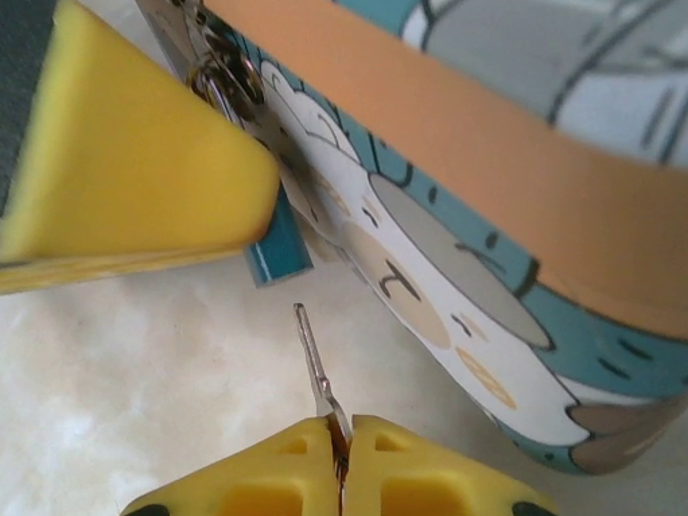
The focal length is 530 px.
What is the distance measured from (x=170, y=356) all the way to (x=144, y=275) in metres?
0.033

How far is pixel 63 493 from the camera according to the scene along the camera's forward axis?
142 mm

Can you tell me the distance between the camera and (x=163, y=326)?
158 millimetres

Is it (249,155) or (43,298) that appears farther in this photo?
(43,298)

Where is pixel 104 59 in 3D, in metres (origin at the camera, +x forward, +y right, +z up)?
(0.068, -0.031, 0.026)

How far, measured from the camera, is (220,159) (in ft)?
0.265

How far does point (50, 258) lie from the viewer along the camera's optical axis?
0.217 feet

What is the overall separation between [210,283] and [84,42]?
100 mm

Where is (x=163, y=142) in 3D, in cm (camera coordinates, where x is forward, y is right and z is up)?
(7.4, -2.6, 1.6)

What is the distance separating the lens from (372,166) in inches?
2.73

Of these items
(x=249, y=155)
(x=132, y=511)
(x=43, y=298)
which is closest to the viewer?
(x=132, y=511)

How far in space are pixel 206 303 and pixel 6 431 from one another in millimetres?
75

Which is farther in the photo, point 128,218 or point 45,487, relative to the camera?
point 45,487

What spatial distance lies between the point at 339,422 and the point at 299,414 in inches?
1.68

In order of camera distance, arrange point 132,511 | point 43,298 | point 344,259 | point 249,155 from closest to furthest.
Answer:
1. point 132,511
2. point 249,155
3. point 344,259
4. point 43,298

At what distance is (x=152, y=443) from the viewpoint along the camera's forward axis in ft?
0.459

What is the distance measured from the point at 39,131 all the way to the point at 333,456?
0.195 ft

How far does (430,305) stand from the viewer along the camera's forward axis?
86mm

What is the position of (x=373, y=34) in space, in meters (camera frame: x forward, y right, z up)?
(0.048, 0.003, 0.021)

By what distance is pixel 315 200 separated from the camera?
109 mm

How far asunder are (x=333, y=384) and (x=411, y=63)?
0.097 metres

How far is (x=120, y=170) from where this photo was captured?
7.1 cm
